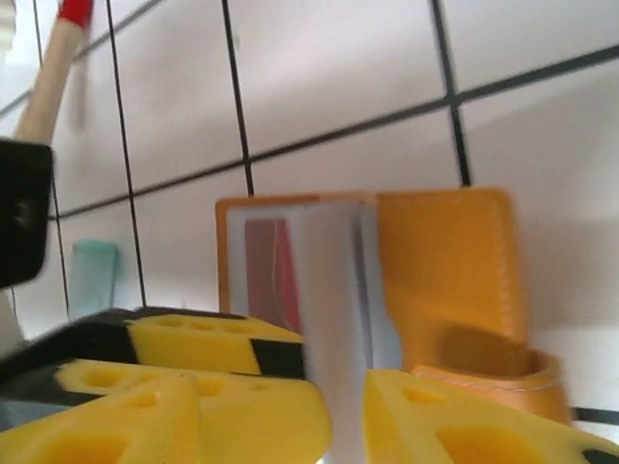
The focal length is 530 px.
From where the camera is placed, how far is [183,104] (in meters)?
0.265

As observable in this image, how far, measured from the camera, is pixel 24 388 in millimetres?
113

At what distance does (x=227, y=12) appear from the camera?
0.784ft

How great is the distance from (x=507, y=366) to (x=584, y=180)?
0.060 meters

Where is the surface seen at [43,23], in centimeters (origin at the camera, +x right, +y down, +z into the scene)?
(-19.3, -15.1, 35.9)

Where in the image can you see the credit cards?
[311,266]

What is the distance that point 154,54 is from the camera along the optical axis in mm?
277

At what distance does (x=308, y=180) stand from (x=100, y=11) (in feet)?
0.637

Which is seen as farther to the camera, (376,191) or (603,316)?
(376,191)

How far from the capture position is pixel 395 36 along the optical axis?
18.6 cm

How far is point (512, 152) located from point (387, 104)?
0.048m

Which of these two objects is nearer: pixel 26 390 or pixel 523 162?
pixel 26 390

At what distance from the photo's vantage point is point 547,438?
0.069m

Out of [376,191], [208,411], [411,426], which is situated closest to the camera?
[411,426]

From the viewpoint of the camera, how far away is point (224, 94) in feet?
0.801

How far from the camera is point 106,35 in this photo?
30.7 cm

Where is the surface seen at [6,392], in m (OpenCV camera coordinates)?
(-0.067, 0.036, 0.113)

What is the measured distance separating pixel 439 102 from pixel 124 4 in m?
0.208
